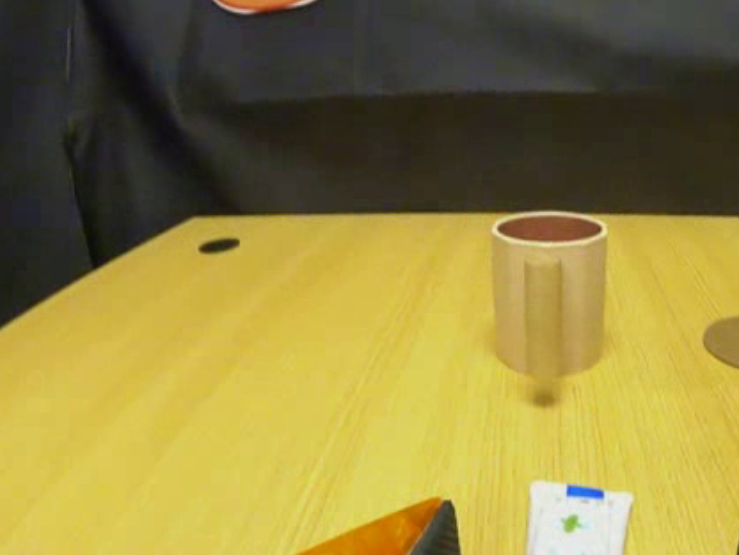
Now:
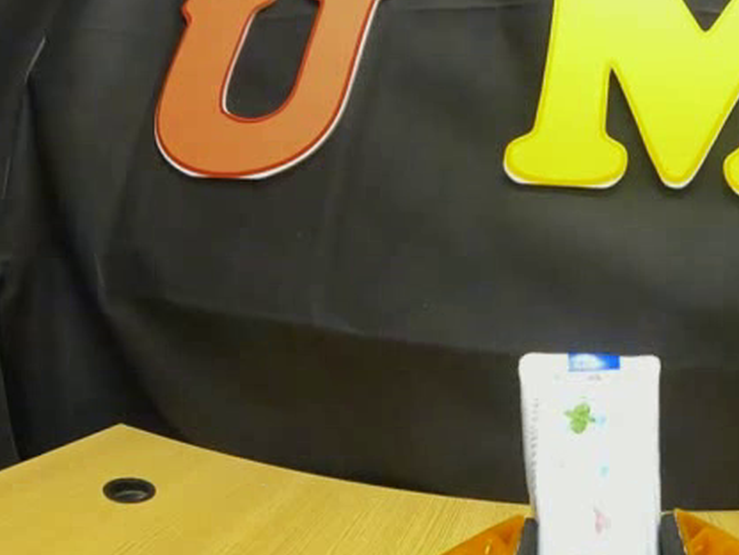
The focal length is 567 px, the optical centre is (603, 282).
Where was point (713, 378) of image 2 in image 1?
[642, 99]
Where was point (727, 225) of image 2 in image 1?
[649, 0]
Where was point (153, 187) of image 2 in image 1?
[213, 26]
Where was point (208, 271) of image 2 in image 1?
[268, 76]
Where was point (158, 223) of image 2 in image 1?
[220, 51]
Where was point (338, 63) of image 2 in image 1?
out of view
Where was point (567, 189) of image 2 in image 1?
out of view
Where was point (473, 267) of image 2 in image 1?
[469, 43]
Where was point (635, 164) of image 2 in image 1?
out of view
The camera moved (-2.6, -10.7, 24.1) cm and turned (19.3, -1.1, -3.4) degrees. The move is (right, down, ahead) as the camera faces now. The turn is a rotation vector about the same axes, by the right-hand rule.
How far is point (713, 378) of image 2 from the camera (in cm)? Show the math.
Match in image 1: (642, 99)
Lens distortion: too large to triangulate
Depth: about 52.3 cm
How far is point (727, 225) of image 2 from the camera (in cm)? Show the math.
Match in image 1: (649, 0)
Lens distortion: too large to triangulate
Depth: about 51.9 cm
